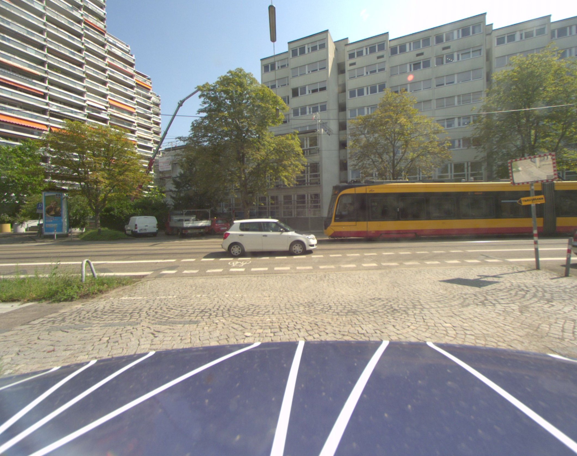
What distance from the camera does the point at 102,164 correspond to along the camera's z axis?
22.2 meters

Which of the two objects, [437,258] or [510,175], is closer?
[510,175]

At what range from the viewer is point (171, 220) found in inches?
865

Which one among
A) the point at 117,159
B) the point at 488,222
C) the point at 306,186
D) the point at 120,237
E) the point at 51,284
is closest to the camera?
the point at 51,284

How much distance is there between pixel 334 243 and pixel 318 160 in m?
16.6

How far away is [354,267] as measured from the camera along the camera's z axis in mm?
8389

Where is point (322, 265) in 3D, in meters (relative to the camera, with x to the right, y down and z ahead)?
(1.24, 1.33, 8.92)

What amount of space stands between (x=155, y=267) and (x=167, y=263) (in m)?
0.51

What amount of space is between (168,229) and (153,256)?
11988mm

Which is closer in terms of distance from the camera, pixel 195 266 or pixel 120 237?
pixel 195 266

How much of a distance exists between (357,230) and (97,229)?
22.7 m

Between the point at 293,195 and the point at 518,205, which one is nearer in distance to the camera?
the point at 518,205

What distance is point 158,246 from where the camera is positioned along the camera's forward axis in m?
15.2

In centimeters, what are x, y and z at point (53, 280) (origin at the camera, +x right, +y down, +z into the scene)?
(-499, 110, 566)

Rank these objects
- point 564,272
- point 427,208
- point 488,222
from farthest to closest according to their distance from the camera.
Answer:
point 427,208, point 488,222, point 564,272

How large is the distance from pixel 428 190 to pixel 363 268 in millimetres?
8246

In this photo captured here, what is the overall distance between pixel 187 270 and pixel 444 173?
124ft

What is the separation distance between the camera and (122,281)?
7759 mm

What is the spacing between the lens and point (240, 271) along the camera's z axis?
27.7 feet

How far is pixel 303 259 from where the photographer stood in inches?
387

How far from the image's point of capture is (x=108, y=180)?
23.8m

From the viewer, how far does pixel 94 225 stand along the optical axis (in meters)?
23.0

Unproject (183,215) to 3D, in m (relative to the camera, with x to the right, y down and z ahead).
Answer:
(-9.33, -1.18, 22.85)
